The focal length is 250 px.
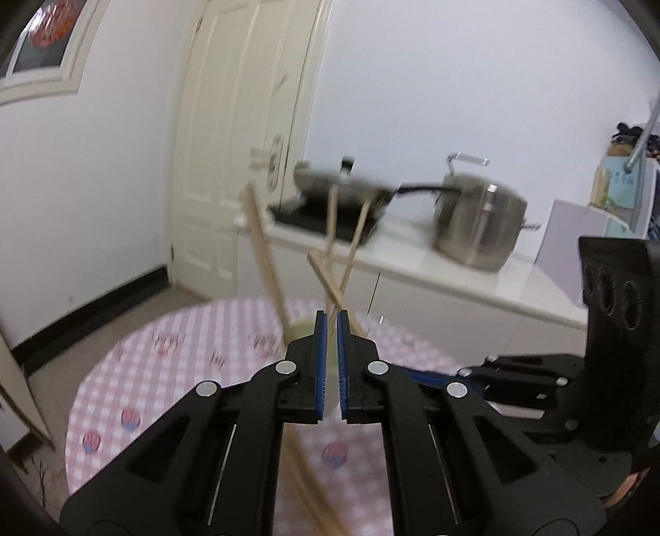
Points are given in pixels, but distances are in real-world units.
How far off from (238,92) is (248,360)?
3.939ft

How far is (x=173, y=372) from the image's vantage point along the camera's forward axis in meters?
0.25

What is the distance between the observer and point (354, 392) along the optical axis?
0.224ft

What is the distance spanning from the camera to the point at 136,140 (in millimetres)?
1012

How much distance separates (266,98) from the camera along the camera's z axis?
3.164ft

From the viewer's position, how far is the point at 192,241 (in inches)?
54.02

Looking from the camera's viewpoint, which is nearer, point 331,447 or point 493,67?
point 331,447

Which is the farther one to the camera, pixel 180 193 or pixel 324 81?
pixel 180 193

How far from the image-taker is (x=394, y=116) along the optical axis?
847mm

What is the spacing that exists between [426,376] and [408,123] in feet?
3.10

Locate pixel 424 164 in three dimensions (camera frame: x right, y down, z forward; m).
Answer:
(0.346, -0.338, 0.874)

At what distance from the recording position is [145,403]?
0.638ft

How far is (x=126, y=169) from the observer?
1.02 m

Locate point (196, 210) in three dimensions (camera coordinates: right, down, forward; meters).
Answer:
(-0.772, -0.250, 1.288)

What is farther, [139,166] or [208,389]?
[139,166]

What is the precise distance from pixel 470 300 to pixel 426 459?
535mm

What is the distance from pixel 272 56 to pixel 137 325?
5.139 ft

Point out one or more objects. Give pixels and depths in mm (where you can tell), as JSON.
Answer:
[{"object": "white counter", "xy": [412, 264], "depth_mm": 564}, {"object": "white door", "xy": [231, 144], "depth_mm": 1089}, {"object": "dark pan", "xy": [342, 189]}, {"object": "steel pot", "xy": [478, 223], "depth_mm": 573}]
